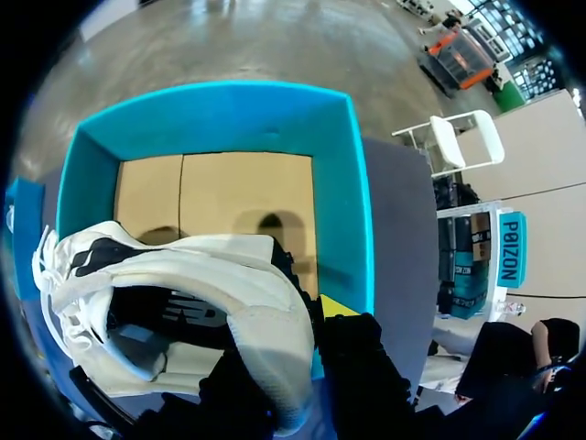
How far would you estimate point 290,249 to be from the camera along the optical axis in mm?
286

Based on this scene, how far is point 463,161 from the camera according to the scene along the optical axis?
1049 millimetres

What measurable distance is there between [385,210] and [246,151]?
0.886ft

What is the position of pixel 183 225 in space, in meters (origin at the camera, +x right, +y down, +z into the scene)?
(-0.181, 0.001, 0.244)

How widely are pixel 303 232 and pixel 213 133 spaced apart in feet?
0.642

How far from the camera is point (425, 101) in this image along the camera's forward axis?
1.666 metres

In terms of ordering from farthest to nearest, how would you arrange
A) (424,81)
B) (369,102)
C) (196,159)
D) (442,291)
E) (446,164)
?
(424,81), (369,102), (446,164), (442,291), (196,159)

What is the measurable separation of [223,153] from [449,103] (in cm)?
341.2

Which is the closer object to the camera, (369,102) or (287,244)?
(287,244)

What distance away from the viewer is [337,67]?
1330 mm

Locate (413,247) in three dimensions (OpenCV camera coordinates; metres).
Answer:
(0.227, 0.048, 0.362)

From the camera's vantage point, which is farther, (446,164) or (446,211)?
(446,164)

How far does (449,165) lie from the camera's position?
3.638ft

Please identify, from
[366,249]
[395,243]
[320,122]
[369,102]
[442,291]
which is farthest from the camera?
[369,102]

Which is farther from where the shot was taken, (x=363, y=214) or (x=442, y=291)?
(x=442, y=291)

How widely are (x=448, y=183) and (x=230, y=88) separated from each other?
1.496 metres

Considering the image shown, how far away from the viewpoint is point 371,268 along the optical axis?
17.0 centimetres

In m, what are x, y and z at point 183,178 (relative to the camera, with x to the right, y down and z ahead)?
(-0.188, -0.072, 0.246)

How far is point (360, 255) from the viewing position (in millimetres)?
180

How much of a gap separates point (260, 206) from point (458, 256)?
4.119ft

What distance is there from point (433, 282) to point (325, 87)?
1.536 m

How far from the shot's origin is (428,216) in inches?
15.09

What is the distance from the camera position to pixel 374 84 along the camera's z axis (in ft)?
4.675
